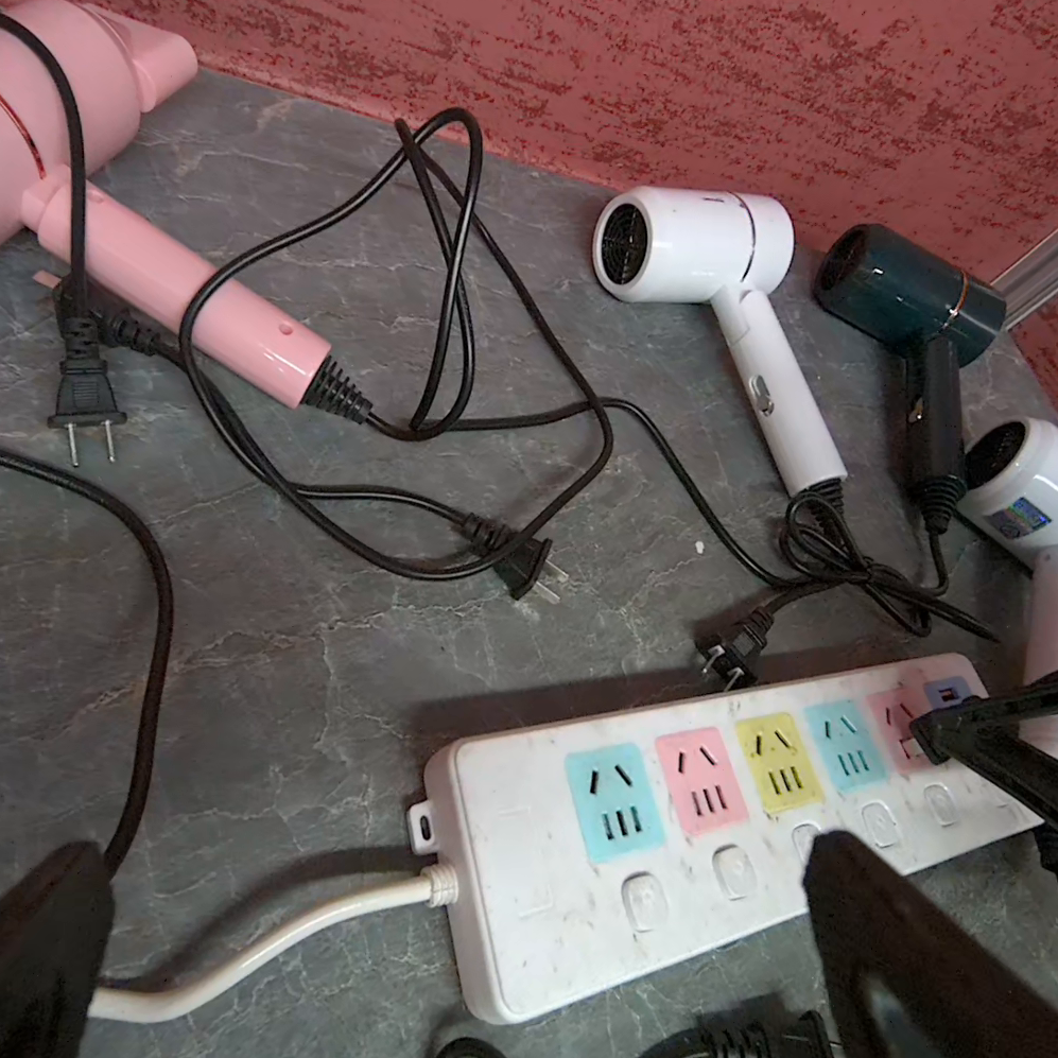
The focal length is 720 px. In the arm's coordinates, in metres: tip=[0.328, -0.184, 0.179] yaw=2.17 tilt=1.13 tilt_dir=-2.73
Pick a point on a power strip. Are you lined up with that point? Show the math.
Power strip: at (623, 832)
Spot straight below the gripper: (264, 952)
Gap right in the image ≈ 0.119 m
Gap up in the image ≈ 0.035 m
Image right, in the arm's axes = (cos(yaw), sin(yaw)) = (cos(2.17), sin(2.17)) = (-0.564, 0.826)
Image up, in the arm's axes = (-sin(yaw), cos(yaw)) = (-0.826, -0.564)
Move = gap right × image right + gap up × image up = 0.119 × (-0.564, 0.826) + 0.035 × (-0.826, -0.564) = (-0.096, 0.079) m
Goal = tip + move = (0.328, -0.184) + (-0.096, 0.079) = (0.232, -0.105) m
Length of the move = √((-0.096)² + 0.079²) = 0.124 m
Lined up (within 0.02 m)? 0.124 ≥ 0.02, so no
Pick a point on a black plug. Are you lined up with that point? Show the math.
Black plug: at (729, 651)
Spot straight below the gripper: (264, 952)
Gap right in the image ≈ 0.199 m
Gap up in the image ≈ 0.116 m
Image right, in the arm's axes = (cos(yaw), sin(yaw)) = (cos(2.17), sin(2.17)) = (-0.564, 0.826)
Image up, in the arm's axes = (-sin(yaw), cos(yaw)) = (-0.826, -0.564)
Move = gap right × image right + gap up × image up = 0.199 × (-0.564, 0.826) + 0.116 × (-0.826, -0.564) = (-0.208, 0.099) m
Goal = tip + move = (0.328, -0.184) + (-0.208, 0.099) = (0.120, -0.085) m
Length of the move = √((-0.208)² + 0.099²) = 0.230 m
Lined up (within 0.02 m)? 0.230 ≥ 0.02, so no
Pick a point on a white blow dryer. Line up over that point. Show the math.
White blow dryer: at (679, 244)
Spot straight below the gripper: (264, 952)
Gap right in the image ≈ 0.187 m
Gap up in the image ≈ 0.336 m
Image right, in the arm's axes = (cos(yaw), sin(yaw)) = (cos(2.17), sin(2.17)) = (-0.564, 0.826)
Image up, in the arm's axes = (-sin(yaw), cos(yaw)) = (-0.826, -0.564)
Move = gap right × image right + gap up × image up = 0.187 × (-0.564, 0.826) + 0.336 × (-0.826, -0.564) = (-0.383, -0.035) m
Goal = tip + move = (0.328, -0.184) + (-0.383, -0.035) = (-0.055, -0.219) m
Length of the move = √((-0.383)² + (-0.035)²) = 0.385 m
Already lined up (within 0.02 m)? 0.385 ≥ 0.02, so no
